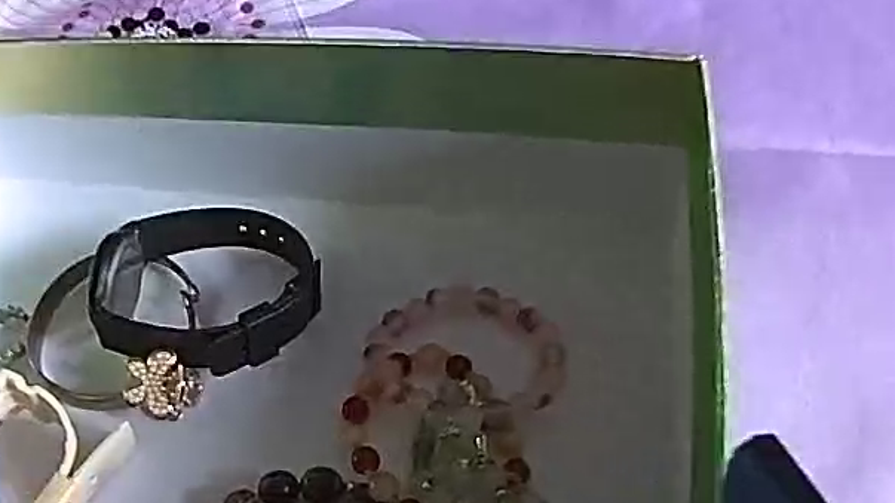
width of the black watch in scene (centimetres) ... 7.0
